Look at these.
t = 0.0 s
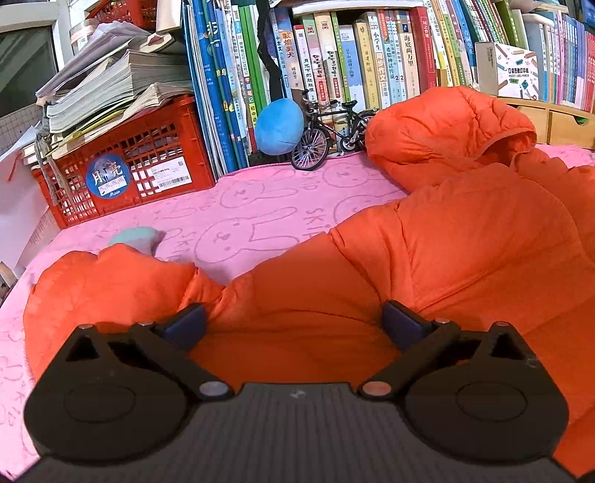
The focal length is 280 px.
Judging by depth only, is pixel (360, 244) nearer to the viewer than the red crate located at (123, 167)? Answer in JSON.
{"answer": true}
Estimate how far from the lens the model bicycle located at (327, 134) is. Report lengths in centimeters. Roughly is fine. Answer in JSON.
{"answer_cm": 36}
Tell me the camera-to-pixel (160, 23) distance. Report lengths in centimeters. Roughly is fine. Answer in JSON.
{"answer_cm": 25}
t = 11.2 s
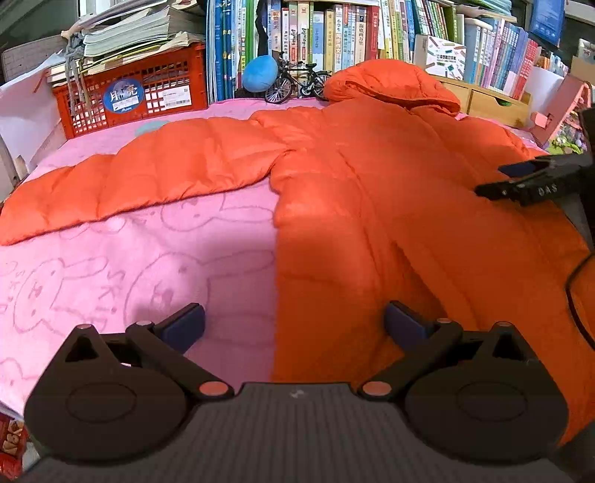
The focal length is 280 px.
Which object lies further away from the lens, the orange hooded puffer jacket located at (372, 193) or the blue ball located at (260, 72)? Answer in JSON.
{"answer": "blue ball"}
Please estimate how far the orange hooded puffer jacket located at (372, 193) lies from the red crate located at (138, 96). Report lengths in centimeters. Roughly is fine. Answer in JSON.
{"answer_cm": 52}
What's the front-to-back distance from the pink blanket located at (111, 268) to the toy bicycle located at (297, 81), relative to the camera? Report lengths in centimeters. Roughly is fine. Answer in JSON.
{"answer_cm": 32}
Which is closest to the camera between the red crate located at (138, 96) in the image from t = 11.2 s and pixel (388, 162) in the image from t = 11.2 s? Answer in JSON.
{"answer": "pixel (388, 162) in the image from t = 11.2 s"}
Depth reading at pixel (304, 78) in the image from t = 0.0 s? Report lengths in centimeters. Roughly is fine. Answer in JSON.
{"answer_cm": 35}
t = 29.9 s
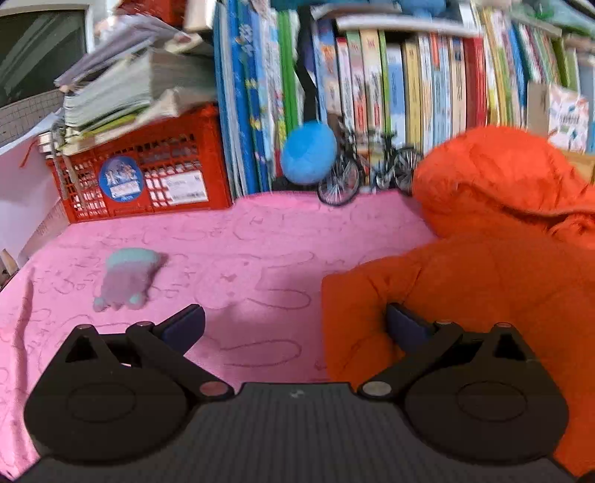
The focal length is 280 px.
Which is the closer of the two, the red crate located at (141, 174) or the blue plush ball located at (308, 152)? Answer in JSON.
{"answer": "blue plush ball"}
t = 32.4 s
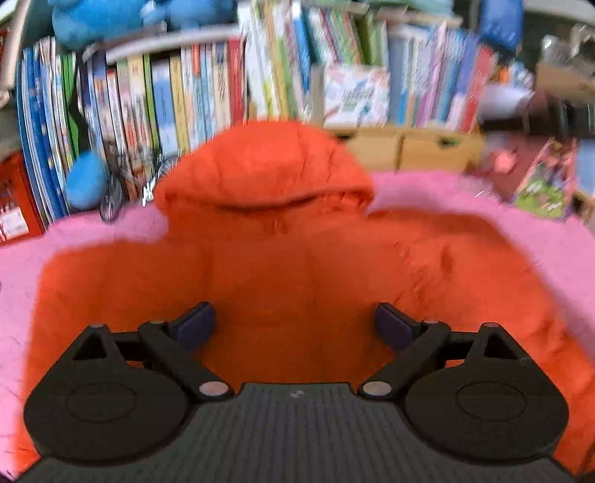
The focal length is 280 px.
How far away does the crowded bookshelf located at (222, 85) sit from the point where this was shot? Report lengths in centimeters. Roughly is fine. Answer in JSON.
{"answer_cm": 34}
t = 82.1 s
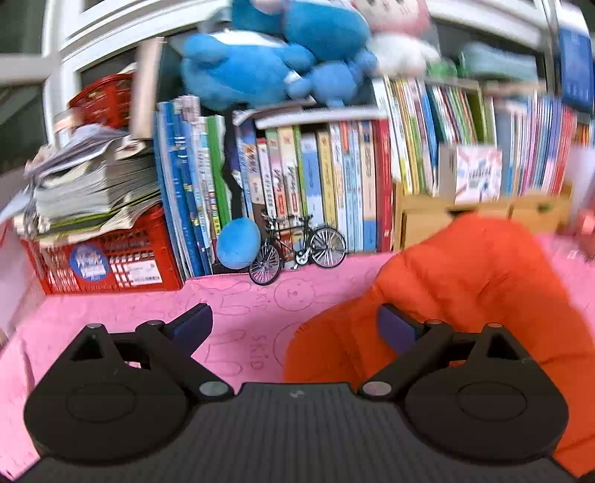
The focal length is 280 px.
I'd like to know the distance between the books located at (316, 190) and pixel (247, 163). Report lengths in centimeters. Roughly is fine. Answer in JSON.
{"answer_cm": 12}
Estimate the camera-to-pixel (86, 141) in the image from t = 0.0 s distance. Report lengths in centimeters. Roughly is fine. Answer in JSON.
{"answer_cm": 26}
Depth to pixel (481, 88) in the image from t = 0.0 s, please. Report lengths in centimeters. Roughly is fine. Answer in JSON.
{"answer_cm": 35}
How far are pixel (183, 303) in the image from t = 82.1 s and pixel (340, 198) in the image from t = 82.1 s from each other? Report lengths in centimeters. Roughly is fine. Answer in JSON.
{"answer_cm": 30}
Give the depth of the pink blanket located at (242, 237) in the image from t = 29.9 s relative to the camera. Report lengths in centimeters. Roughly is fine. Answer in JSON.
{"answer_cm": 29}
